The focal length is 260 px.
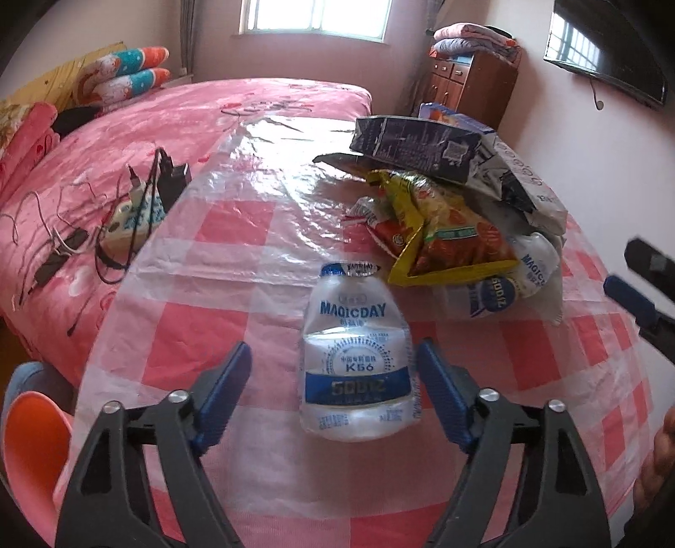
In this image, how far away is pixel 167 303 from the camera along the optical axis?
0.448 ft

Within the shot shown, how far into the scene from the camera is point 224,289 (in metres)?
0.150

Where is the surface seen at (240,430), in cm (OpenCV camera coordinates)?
(-4.4, 7.3, 10.1)

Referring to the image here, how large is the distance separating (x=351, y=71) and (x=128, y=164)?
2.245 metres

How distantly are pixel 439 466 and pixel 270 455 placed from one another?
0.084m

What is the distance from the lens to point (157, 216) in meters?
0.291

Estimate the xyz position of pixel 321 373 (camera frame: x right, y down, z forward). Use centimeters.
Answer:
(-0.5, 4.2, 10.5)

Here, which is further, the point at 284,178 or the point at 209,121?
the point at 209,121

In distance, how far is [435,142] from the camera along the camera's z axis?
135 mm

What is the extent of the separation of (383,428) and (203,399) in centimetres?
7.2

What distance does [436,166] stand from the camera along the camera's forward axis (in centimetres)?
13.6

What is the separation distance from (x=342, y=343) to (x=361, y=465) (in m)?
0.061

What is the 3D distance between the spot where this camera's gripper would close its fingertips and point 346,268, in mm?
40

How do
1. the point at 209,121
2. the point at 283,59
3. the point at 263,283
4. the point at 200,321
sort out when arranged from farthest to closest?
1. the point at 283,59
2. the point at 209,121
3. the point at 263,283
4. the point at 200,321

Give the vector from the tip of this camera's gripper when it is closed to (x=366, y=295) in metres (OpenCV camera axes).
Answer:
(0.017, -0.025, 0.001)

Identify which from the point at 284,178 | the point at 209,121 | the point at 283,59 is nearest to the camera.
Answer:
the point at 284,178

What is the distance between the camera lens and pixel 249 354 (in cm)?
11.1

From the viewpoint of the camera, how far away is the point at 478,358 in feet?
0.456

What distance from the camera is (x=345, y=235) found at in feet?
0.642

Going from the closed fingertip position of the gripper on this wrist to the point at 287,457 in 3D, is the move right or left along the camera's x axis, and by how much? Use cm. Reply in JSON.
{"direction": "left", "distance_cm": 2.1}

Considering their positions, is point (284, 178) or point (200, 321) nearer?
point (200, 321)

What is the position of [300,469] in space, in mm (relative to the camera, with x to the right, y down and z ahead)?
(-15, 88, 93)

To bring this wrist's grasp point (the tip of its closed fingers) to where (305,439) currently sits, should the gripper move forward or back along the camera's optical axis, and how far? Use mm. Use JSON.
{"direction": "back", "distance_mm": 28}

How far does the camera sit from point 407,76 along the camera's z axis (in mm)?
1808

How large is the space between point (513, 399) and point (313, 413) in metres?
0.126

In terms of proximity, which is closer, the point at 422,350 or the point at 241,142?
the point at 422,350

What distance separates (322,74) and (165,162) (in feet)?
7.930
